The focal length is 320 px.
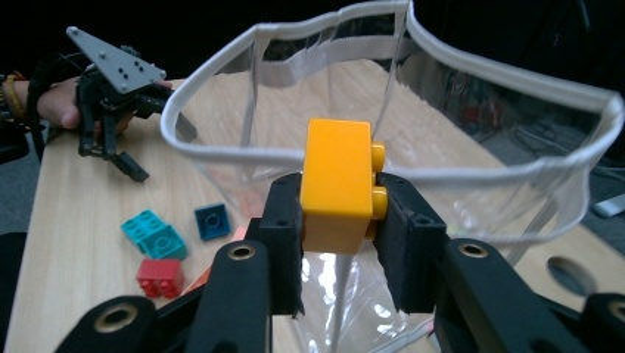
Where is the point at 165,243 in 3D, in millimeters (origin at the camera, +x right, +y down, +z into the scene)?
(-142, 65, 311)

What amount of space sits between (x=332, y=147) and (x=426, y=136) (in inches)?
17.96

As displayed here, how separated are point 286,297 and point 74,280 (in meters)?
0.308

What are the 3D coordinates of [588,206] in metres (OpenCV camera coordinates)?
(1.200, 0.130, 1.380)

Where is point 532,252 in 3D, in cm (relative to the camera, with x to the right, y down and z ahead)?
(25.5, 8.7, 36.8)

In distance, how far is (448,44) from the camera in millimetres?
1502

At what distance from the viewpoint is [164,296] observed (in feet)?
0.932

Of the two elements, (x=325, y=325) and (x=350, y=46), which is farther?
(x=350, y=46)

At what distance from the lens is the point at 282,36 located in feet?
0.790

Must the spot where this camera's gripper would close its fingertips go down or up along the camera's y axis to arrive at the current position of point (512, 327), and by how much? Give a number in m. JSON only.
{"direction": "down", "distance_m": 0.017}

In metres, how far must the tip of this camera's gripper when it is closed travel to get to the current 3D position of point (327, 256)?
0.237

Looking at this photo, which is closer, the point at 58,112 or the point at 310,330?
the point at 310,330

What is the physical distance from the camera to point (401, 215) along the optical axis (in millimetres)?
79

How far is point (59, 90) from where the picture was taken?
14.59 inches

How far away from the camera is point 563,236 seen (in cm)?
39.1

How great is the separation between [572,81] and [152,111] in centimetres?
213.5

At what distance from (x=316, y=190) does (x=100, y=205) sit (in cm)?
35.7

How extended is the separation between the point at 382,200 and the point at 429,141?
1.474ft

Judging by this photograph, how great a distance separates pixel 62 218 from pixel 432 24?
1.526 metres

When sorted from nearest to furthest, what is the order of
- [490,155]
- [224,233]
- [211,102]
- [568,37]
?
[224,233] < [490,155] < [211,102] < [568,37]

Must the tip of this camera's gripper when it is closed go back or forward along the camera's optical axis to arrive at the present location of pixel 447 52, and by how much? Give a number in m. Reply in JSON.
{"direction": "forward", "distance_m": 0.127}

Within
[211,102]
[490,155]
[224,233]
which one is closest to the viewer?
[224,233]

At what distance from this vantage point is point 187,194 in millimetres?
379

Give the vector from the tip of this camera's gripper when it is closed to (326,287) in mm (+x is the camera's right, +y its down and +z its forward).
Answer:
(5, 101, 199)

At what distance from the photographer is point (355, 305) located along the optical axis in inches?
11.87

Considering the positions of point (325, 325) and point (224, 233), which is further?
point (224, 233)

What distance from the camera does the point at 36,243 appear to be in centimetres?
31.4
